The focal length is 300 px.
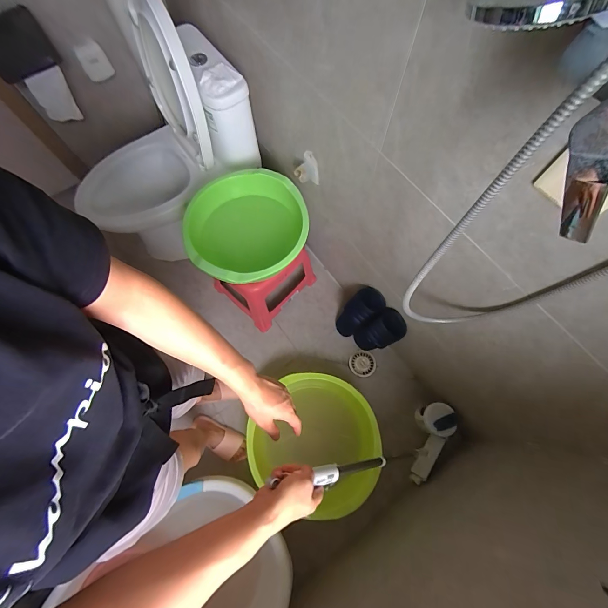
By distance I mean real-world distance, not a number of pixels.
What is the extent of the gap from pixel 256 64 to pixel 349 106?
0.401 meters

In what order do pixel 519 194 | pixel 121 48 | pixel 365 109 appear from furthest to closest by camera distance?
pixel 121 48 > pixel 365 109 > pixel 519 194

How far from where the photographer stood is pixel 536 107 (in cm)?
39.0

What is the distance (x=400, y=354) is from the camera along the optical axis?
1.227 meters

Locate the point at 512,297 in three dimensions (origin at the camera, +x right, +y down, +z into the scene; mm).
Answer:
(413, -13, 597)

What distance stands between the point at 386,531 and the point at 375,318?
724 mm

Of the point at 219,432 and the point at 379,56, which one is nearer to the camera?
the point at 379,56

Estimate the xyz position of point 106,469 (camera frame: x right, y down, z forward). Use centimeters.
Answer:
(-20.3, 17.0, 30.9)

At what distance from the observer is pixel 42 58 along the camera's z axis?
40.62 inches

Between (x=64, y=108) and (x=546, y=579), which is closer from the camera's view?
(x=546, y=579)

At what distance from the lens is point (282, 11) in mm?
713

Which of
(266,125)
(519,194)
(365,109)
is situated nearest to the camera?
(519,194)

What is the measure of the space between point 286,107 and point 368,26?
38.8 cm

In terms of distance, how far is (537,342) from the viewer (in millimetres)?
605

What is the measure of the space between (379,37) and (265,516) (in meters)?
0.718

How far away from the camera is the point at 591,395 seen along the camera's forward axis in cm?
58.0

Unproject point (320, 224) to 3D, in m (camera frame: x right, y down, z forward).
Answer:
(0.061, -0.305, 1.149)

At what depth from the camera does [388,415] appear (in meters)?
1.226

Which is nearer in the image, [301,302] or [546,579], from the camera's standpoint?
[546,579]

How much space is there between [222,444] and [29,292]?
3.520ft

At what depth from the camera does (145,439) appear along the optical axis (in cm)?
38.7

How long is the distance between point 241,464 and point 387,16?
1.301m

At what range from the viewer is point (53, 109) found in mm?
1130
